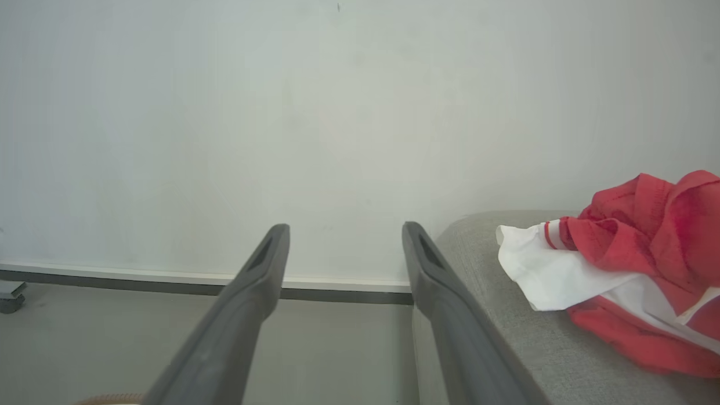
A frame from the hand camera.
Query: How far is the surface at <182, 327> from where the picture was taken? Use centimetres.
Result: 58.8 cm
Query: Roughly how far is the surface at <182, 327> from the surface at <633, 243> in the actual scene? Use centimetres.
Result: 74.5 cm
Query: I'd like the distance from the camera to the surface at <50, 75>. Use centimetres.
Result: 46.4 cm
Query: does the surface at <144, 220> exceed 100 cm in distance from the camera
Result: no
